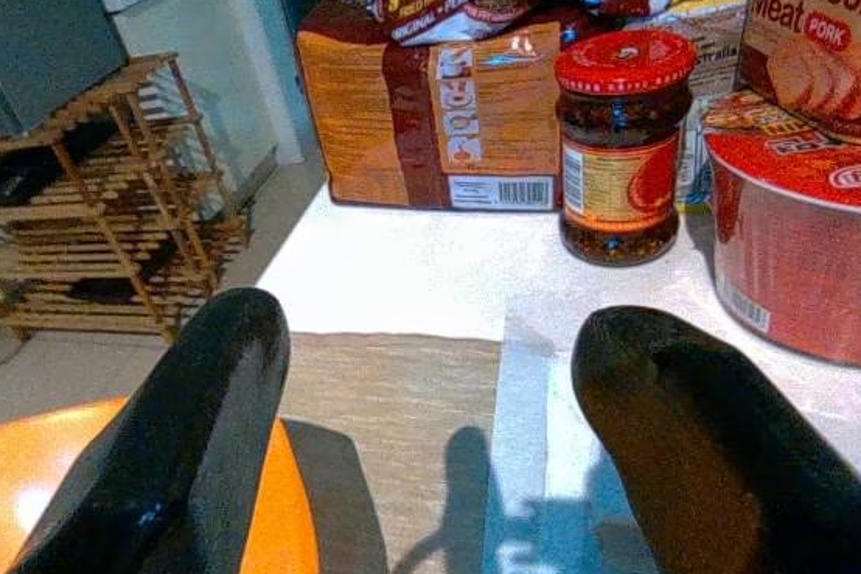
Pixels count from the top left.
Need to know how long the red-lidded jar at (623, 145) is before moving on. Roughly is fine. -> Around 11 cm, longest side.
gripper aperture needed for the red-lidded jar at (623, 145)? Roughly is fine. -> About 5 cm.
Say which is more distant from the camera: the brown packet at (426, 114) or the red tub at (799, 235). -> The brown packet is farther.
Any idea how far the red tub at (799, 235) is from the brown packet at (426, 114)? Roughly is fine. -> Looks like 20 cm.
